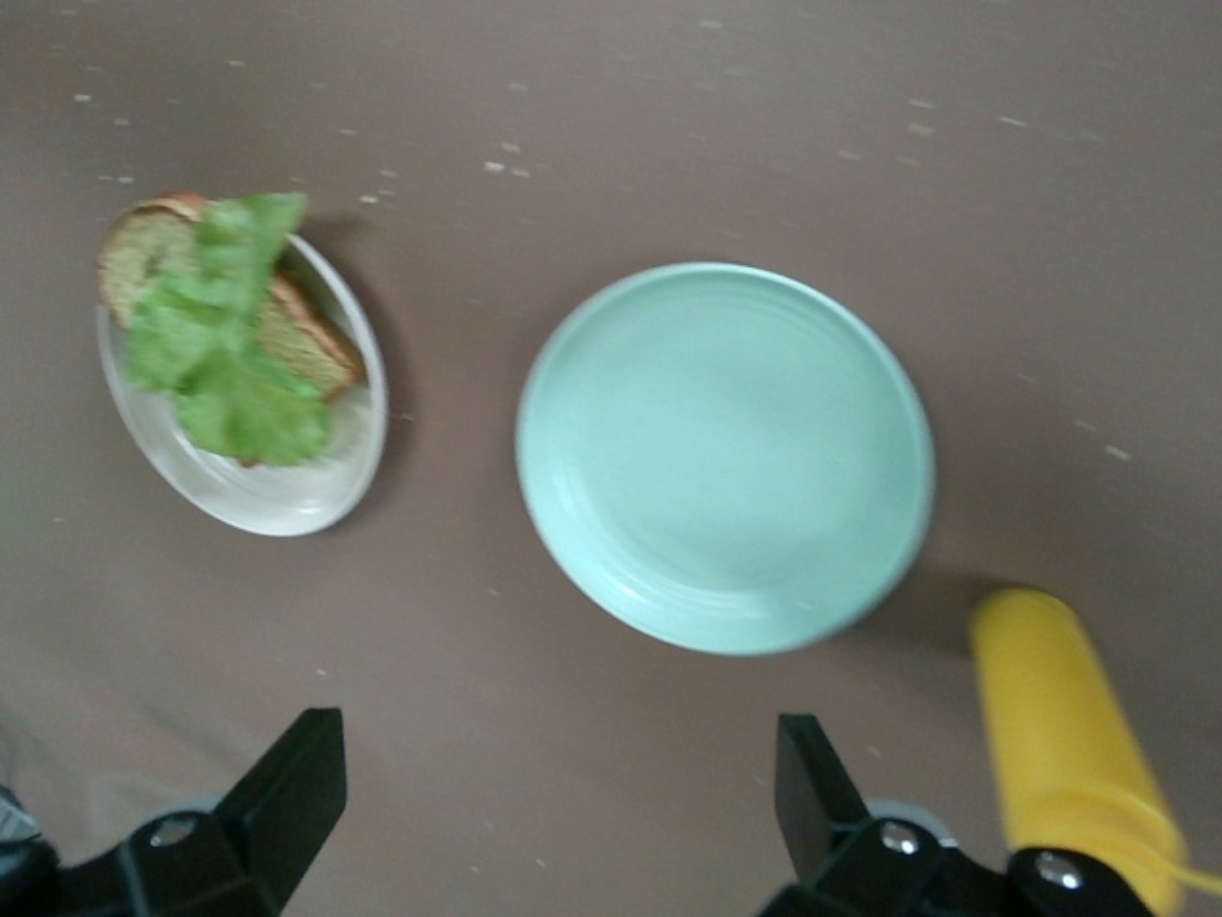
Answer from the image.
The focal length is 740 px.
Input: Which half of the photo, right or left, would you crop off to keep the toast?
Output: Right.
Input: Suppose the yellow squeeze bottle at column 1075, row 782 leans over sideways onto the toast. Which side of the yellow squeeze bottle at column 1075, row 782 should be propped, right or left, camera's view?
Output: Left.
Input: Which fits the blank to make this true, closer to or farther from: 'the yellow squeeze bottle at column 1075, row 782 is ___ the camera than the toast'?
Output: Closer to.
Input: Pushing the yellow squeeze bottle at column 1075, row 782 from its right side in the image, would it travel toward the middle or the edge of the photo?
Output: The middle.
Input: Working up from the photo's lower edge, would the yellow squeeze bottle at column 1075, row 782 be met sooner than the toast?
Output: Yes.
